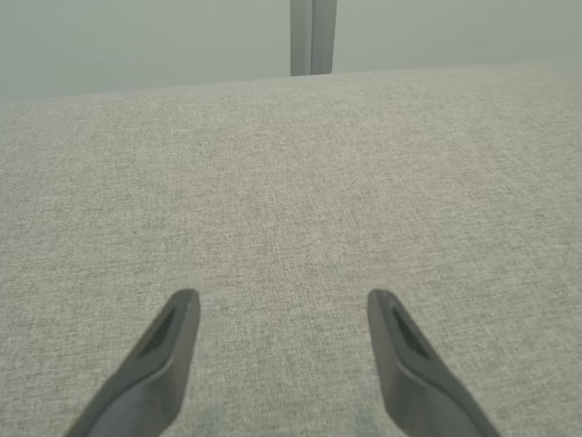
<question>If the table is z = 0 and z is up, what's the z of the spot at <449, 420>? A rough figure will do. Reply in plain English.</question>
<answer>It's 6 centimeters up.</answer>
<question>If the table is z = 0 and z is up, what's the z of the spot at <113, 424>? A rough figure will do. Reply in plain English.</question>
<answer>It's 6 centimeters up.</answer>
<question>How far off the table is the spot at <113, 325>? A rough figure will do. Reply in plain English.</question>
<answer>It's 0 centimeters up.</answer>
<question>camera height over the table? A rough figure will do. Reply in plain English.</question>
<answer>The camera is at 13 centimeters.</answer>
